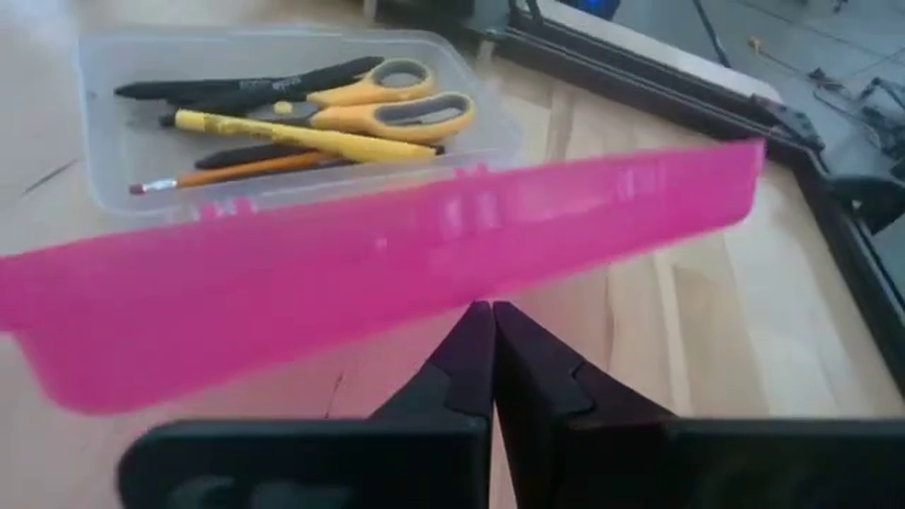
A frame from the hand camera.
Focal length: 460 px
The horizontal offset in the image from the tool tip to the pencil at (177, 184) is 0.147m to the left.
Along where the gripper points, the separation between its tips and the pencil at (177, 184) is 0.127m.
